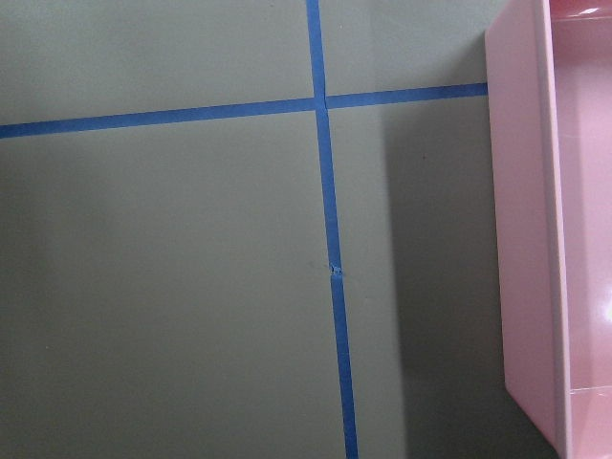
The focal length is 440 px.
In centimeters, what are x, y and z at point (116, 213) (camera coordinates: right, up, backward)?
(-15.2, 1.5, -35.6)

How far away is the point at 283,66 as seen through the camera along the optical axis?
1.153 feet

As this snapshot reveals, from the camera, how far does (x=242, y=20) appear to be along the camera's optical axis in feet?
1.146

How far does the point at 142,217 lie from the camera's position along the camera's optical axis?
0.356 metres

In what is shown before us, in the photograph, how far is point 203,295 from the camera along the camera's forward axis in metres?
0.360

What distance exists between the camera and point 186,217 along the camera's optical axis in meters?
0.357

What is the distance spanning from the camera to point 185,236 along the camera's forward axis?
35.8cm

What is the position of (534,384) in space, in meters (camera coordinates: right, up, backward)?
(0.157, -0.105, -0.305)

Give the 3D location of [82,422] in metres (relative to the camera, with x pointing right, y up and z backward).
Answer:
(-0.184, -0.156, -0.364)

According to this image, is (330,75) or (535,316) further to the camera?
(330,75)

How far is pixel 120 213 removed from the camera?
0.356 metres

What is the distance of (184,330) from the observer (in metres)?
0.362

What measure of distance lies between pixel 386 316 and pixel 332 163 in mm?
133

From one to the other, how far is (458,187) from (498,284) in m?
0.086

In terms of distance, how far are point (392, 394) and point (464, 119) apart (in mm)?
231

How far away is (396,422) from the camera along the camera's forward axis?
36.8cm

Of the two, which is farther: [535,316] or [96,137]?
[96,137]

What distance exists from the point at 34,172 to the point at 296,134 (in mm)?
211

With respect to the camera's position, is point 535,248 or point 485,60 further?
point 485,60

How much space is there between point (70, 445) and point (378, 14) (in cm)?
42.9
